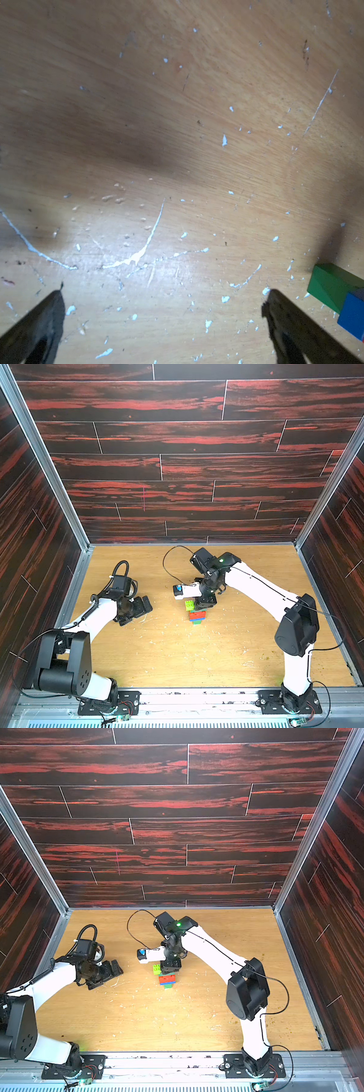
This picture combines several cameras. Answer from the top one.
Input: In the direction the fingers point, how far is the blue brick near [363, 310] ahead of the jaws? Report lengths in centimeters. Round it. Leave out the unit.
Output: 5
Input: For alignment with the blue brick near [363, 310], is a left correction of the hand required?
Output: No.
